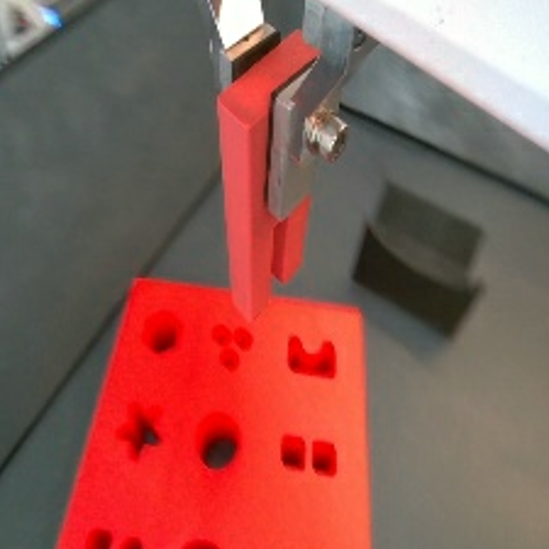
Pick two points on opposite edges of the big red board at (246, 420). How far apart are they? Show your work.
Physical size ~ 23.0 cm
Edge pixels: (93, 420), (364, 420)
Size in the image = 364 - 93 = 271 px
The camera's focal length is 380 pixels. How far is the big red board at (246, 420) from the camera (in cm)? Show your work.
Distance = focal length * physical size / size in the image = 380 * 23.0 / 271 = 32.3 cm
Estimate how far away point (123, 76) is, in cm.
45.1
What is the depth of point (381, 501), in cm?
33.8
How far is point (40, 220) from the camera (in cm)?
38.4
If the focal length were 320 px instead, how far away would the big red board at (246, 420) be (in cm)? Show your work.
Distance = focal length * physical size / size in the image = 320 * 23.0 / 271 = 27.2 cm
